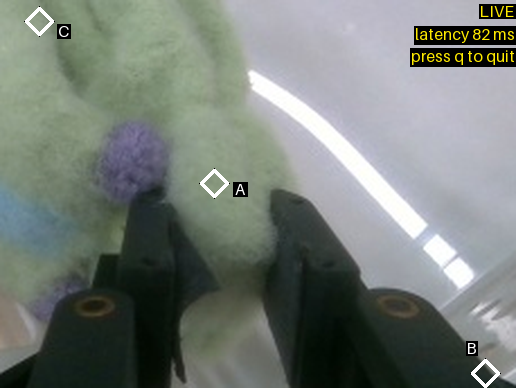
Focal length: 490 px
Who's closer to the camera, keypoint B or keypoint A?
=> keypoint B
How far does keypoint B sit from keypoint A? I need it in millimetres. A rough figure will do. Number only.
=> 47
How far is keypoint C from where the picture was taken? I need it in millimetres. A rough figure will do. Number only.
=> 88
